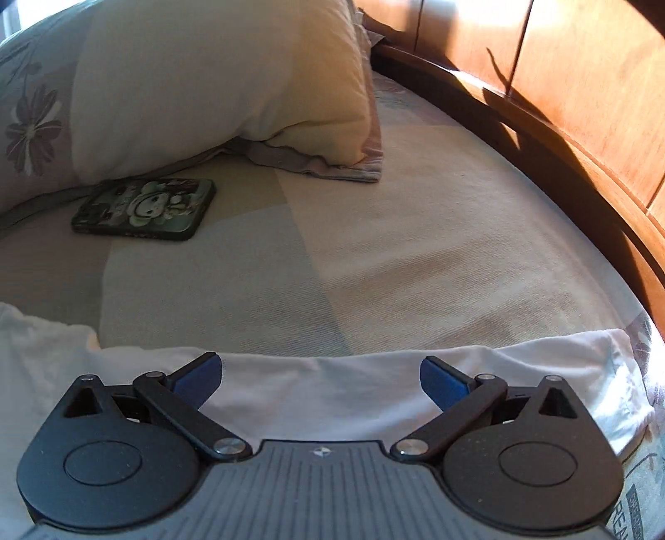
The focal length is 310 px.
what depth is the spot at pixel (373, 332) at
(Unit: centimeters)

19.5 cm

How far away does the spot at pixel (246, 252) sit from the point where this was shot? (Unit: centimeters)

24.0 cm

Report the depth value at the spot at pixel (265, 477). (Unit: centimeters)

4.6 cm

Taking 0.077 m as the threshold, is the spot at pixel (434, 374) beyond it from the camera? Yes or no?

yes

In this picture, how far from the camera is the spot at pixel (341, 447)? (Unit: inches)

2.2 in

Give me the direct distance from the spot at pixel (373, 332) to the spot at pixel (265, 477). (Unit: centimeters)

15.5 cm

